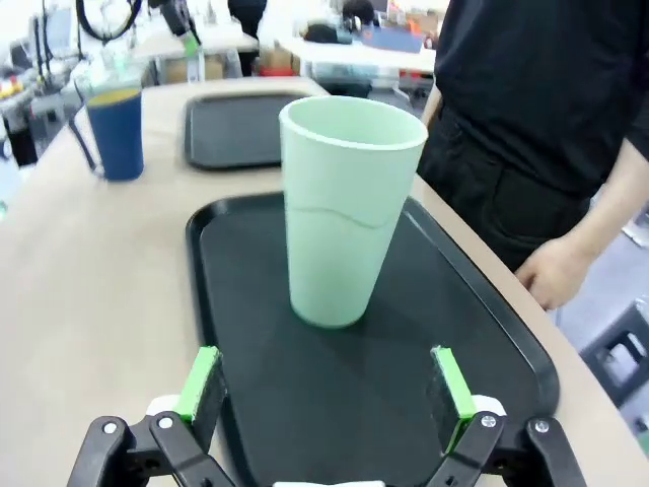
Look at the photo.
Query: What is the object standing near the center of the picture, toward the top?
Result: It is a tall, pale green cup.
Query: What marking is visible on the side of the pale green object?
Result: A faint wavy line
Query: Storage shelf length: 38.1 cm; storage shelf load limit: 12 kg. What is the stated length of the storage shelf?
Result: 38.1 cm
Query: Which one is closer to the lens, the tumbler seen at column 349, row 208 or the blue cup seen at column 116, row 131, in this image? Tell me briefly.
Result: The tumbler, by the look of it.
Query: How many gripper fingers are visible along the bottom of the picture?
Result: Two
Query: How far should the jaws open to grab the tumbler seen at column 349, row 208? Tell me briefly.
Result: Best guess: 0.077 meters.
